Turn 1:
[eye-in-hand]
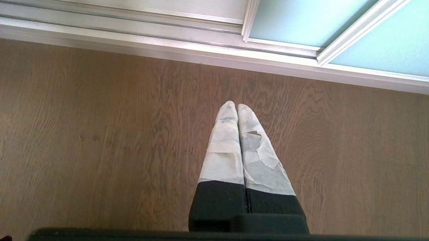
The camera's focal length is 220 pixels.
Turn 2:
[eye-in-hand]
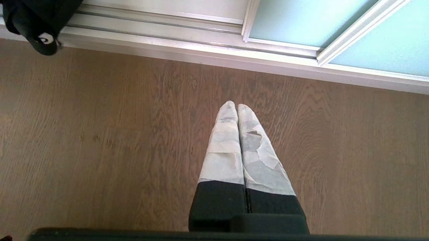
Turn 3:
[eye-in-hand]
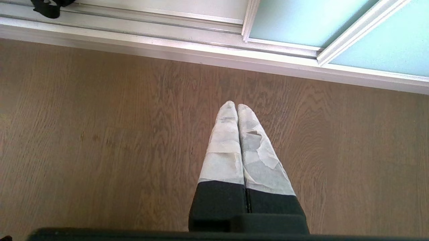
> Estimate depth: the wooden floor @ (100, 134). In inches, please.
Approx. 23.8 in.
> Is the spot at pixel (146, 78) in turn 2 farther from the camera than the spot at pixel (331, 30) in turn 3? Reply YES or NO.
YES.
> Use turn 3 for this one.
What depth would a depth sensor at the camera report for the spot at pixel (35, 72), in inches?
Approx. 24.4 in.
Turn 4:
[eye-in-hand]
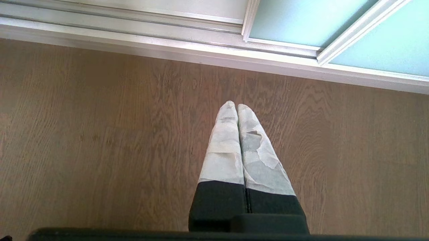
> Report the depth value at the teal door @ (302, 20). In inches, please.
Approx. 17.7 in.
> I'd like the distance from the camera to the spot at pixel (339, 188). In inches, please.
Approx. 24.4 in.
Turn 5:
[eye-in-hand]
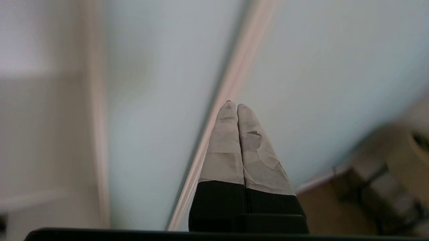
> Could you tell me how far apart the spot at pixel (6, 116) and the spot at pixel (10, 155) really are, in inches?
Approx. 5.3 in.
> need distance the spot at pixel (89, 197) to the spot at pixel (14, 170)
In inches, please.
Approx. 6.3 in.
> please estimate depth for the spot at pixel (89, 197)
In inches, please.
Approx. 20.4 in.
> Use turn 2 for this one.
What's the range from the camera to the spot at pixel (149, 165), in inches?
Approx. 23.6 in.
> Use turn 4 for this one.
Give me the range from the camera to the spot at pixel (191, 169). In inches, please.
Approx. 23.7 in.
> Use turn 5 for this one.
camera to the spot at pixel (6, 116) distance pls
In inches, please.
Approx. 21.8 in.
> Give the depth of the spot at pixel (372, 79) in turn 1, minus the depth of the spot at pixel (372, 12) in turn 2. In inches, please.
8.6 in.
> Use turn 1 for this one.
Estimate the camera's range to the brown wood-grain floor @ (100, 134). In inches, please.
Approx. 23.8 in.
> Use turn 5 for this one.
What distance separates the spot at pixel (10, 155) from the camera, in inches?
Approx. 19.1 in.
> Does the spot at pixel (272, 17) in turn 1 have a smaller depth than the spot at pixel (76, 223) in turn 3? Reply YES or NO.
YES.
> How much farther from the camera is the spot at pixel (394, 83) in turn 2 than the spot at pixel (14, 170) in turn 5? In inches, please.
6.1 in.
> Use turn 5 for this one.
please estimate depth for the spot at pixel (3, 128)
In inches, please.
Approx. 21.0 in.
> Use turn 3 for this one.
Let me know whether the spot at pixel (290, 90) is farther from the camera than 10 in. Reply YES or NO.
YES.
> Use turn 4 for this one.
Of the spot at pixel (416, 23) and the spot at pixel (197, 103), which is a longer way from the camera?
The spot at pixel (197, 103).
